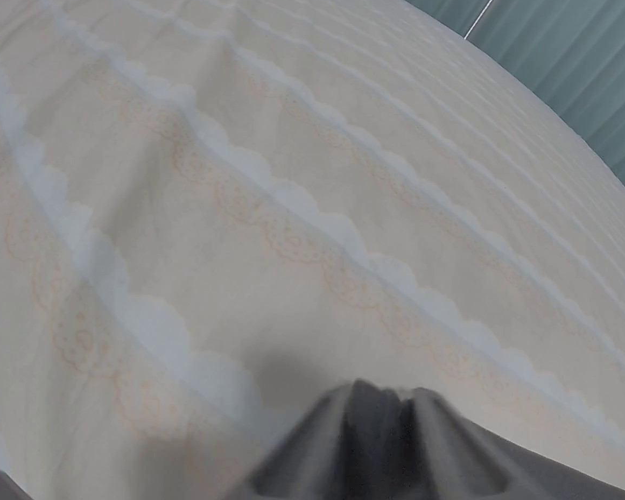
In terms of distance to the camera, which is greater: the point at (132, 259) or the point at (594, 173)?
the point at (594, 173)
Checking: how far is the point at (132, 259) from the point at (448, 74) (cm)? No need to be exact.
45 centimetres
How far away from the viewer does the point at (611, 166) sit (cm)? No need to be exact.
85 centimetres
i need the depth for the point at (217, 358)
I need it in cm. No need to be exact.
9 centimetres
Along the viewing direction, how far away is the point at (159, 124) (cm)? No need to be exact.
12 centimetres
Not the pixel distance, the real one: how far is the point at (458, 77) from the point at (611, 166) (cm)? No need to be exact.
135 centimetres
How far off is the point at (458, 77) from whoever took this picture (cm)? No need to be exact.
35 centimetres
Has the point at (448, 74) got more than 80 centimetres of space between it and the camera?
no
